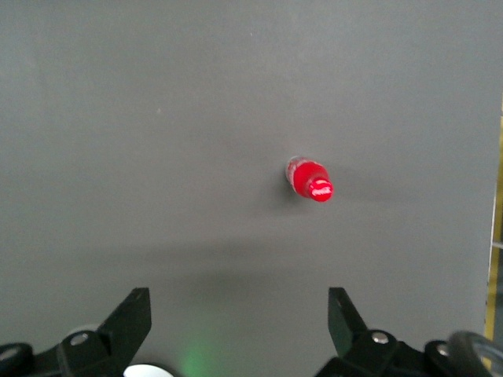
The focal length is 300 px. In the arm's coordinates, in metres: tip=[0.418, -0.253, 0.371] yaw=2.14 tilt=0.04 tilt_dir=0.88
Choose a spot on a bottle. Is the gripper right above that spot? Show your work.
Bottle: at (308, 177)
Where the gripper would land: (247, 183)
Gap right in the image ~ 0.078 m
Gap up in the image ~ 0.029 m
Image right, in the arm's axes = (cos(yaw), sin(yaw)) = (cos(2.14), sin(2.14)) = (-0.539, 0.842)
Image up, in the arm's axes = (-sin(yaw), cos(yaw)) = (-0.842, -0.539)
Move = gap right * image right + gap up * image up = 0.078 * (-0.539, 0.842) + 0.029 * (-0.842, -0.539) = (-0.066, 0.050) m
Target = tip + move = (0.418, -0.253) + (-0.066, 0.050) = (0.352, -0.203) m
Length of the move = sqrt((-0.066)**2 + 0.050**2) = 0.083 m
Lined up (within 0.02 m)? 0.083 >= 0.02, so no
